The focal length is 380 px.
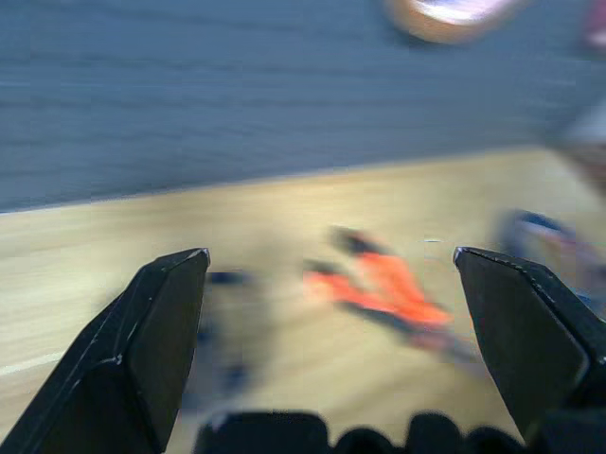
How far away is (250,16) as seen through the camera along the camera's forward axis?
0.190 meters

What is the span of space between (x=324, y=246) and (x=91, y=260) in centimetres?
16.0

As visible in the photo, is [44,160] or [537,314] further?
[44,160]

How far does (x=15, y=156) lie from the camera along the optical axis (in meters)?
0.201

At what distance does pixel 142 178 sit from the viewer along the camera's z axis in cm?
25.2

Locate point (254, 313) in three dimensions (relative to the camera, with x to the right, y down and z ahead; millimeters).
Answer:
(-31, 55, 243)

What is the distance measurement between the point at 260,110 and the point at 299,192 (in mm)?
87

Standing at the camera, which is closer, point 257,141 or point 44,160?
point 44,160

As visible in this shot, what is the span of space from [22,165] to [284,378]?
19.5 cm

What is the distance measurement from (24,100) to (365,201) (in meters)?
0.250

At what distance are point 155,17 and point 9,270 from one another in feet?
0.533

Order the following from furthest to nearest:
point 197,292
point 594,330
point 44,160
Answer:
point 44,160 > point 197,292 > point 594,330

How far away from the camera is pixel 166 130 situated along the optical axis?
22.8 centimetres

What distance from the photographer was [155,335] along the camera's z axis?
0.070 m

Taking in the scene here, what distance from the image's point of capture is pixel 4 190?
0.707 feet

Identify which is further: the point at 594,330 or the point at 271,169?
the point at 271,169

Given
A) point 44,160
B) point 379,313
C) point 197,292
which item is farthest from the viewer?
point 379,313

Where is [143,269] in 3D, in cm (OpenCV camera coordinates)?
(-3.5, 0.9, 8.1)

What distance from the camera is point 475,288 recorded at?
97mm

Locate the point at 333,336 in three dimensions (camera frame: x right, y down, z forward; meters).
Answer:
(0.021, 0.073, 0.253)

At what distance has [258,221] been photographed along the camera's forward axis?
0.284 meters

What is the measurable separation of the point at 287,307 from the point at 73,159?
0.527 feet

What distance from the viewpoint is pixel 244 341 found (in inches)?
9.09
